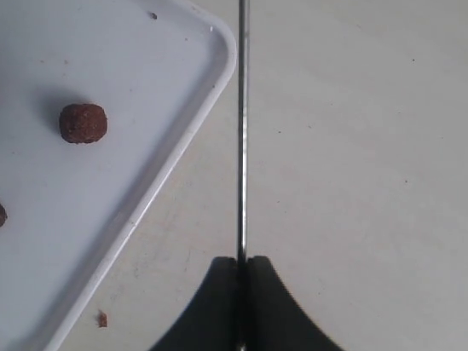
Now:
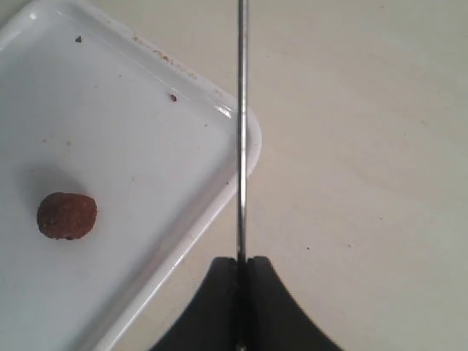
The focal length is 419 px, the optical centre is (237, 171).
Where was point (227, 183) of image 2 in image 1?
[213, 86]
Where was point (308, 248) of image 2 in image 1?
[279, 132]
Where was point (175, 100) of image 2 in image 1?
[155, 18]
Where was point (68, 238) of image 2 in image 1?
[88, 141]
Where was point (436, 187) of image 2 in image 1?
[370, 78]
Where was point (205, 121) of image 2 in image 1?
[186, 36]
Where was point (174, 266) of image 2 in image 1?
[180, 155]
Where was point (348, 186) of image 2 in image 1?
[306, 82]
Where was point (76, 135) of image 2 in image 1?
[71, 54]
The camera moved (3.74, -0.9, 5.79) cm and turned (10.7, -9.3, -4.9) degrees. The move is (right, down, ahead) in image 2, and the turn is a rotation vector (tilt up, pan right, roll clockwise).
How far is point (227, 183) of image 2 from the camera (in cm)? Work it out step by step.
Same point in image 1: (213, 86)
Lens distortion: small
With the camera's turn undone = (213, 86) rotated by (-10.7, 9.3, 4.9) degrees = (285, 166)
Disparity in x = 285 − 227 = 58 px
Pixels from centre = 285 − 237 = 48 px
Depth = (focal length × move right − pixels from centre × move ahead) ÷ disparity = (419 × 3.74 − 48 × 5.79) ÷ 58 = (1567.06 − 277.92) ÷ 58 = 1289.14 ÷ 58 = 22.2 cm
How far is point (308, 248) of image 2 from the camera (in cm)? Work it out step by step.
Same point in image 1: (279, 132)
Lens distortion: small
With the camera's turn undone = (279, 132) rotated by (-10.7, 9.3, 4.9) degrees = (350, 217)
Disparity in x = 350 − 308 = 42 px
Pixels from centre = 350 − 237 = 113 px
Depth = (focal length × move right − pixels from centre × move ahead) ÷ disparity = (419 × 3.74 − 113 × 5.79) ÷ 42 = (1567.06 − 654.27) ÷ 42 = 912.79 ÷ 42 = 21.7 cm
